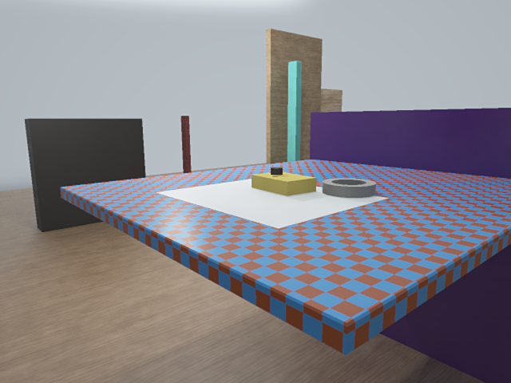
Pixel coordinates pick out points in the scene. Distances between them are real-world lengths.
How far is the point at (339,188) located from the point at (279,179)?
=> 13.2cm
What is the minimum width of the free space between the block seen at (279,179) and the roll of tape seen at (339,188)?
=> 1.4cm
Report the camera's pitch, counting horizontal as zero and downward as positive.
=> 11 degrees
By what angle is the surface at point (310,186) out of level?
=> 90 degrees
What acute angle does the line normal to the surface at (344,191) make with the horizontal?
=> 0 degrees
